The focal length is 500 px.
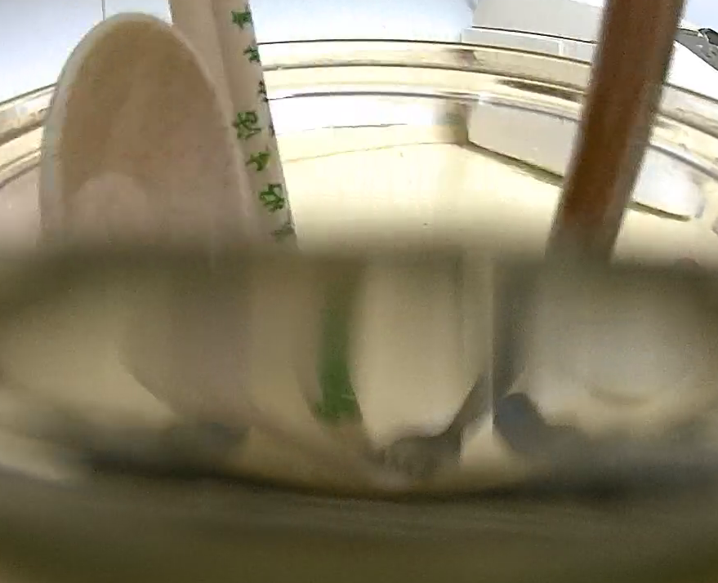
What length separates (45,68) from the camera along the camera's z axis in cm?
35.8

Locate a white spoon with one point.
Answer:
(136, 134)

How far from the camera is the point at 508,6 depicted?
45.3cm

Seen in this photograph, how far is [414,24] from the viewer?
1.780ft

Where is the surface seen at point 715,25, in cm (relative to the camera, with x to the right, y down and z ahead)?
(46.8, -37.6, 47.9)

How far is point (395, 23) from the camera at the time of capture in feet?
1.741

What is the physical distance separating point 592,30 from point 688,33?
0.097 meters

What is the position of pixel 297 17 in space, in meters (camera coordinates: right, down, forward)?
(-0.064, -0.290, 0.471)

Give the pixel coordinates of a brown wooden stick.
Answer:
(635, 44)

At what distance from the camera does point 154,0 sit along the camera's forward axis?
15.19 inches

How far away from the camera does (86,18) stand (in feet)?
1.177

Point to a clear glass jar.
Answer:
[373,534]

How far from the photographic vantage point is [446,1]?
547 millimetres

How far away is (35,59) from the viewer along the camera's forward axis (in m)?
0.349
